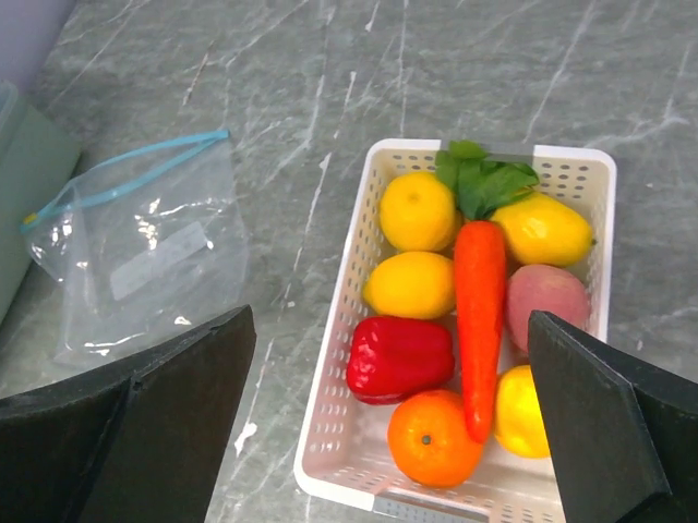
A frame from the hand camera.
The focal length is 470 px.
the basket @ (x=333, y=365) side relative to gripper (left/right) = left
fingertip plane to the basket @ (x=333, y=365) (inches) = 4
